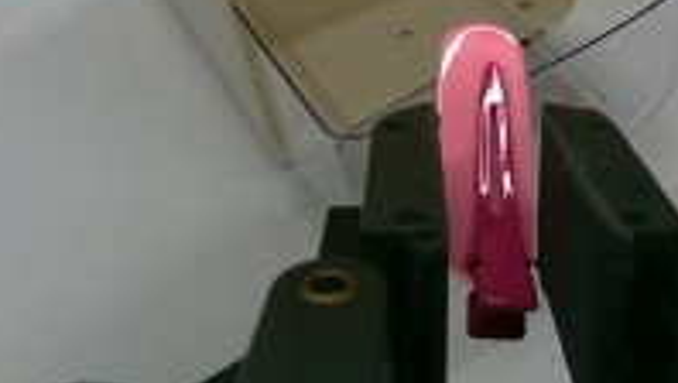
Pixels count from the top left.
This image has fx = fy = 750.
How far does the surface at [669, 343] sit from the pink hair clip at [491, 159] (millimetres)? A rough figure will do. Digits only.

38

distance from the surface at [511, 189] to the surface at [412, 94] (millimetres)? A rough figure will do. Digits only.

158

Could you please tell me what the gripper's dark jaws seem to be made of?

Dark plastic

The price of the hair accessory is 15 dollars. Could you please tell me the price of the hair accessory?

15 dollars

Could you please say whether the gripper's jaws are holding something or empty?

Holding something

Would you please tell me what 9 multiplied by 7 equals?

63

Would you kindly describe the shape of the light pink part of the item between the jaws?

A long, rounded oval

